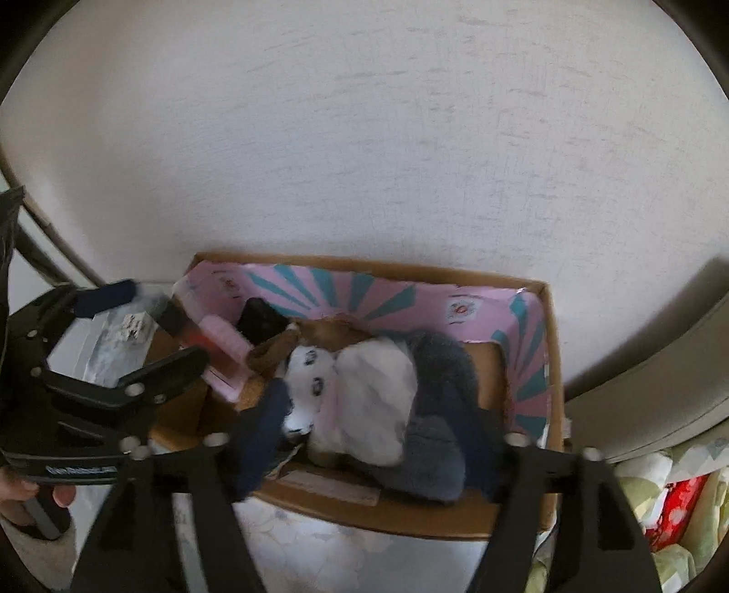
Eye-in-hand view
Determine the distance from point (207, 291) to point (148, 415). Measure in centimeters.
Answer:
Looks like 17.7 centimeters.
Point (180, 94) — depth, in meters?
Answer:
About 0.106 meters from the camera.
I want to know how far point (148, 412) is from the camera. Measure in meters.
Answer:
Maybe 0.080 meters.
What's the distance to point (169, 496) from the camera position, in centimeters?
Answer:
5.9 centimeters, roughly.
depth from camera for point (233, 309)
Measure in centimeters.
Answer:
I'd say 26.1 centimeters.
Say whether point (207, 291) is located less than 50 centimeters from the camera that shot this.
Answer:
yep
